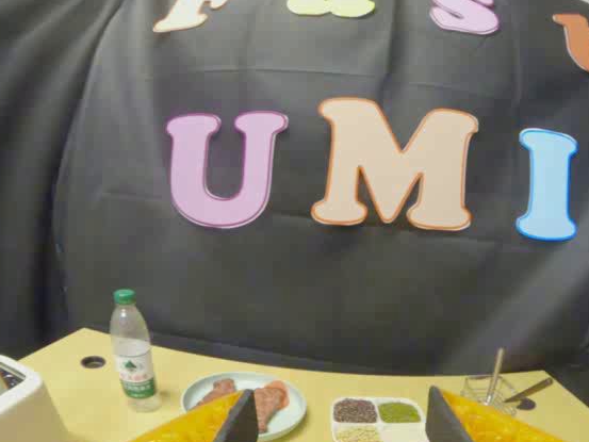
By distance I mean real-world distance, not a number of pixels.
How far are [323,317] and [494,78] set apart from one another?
80.3 centimetres

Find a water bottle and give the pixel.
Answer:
(132, 350)

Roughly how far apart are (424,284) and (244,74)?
72.4 cm

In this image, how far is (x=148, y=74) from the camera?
0.819 metres

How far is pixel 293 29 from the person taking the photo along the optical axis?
0.766 m

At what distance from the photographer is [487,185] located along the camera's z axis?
716 mm

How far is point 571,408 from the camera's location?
42.3 cm

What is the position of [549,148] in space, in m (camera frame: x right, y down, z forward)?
(0.611, -0.229, 0.680)

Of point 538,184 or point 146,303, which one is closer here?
point 538,184

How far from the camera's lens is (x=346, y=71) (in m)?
0.751

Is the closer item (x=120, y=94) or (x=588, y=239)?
(x=588, y=239)

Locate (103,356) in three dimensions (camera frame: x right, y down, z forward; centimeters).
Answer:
(-43.9, 32.1, 63.9)

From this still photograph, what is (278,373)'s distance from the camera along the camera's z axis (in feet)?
2.176

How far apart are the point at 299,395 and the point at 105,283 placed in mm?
634

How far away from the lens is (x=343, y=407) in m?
0.504

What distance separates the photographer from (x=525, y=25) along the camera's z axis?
2.208ft

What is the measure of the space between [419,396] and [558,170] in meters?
0.695

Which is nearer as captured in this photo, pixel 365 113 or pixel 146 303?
pixel 365 113
